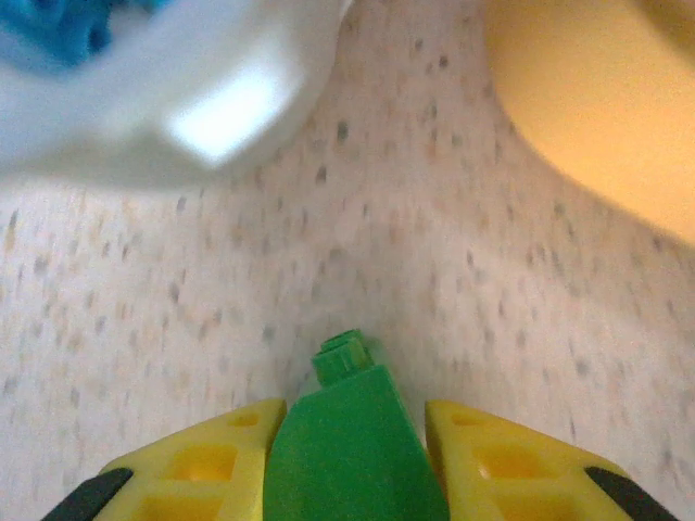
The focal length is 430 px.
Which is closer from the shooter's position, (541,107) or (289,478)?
(289,478)

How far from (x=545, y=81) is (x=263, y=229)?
0.07 metres

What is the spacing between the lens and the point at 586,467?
62 millimetres

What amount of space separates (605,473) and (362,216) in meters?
0.07

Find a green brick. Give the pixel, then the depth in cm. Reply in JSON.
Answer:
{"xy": [353, 456], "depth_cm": 7.2}

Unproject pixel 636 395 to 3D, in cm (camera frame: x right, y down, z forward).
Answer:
(6.7, 3.0, 9.7)

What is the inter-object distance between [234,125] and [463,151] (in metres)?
0.05

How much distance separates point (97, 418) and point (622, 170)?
137 millimetres

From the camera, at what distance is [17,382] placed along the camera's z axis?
0.11m

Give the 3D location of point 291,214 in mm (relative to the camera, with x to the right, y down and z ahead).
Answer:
(-14, -12, 103)

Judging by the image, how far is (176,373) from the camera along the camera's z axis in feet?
0.34

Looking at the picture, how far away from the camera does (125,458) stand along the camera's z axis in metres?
0.07

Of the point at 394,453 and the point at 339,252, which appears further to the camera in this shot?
the point at 339,252

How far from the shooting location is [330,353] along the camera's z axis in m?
0.08

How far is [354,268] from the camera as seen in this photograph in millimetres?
102

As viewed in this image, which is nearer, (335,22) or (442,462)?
(442,462)

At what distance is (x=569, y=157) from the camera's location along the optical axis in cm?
9.6

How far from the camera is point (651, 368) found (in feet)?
0.32
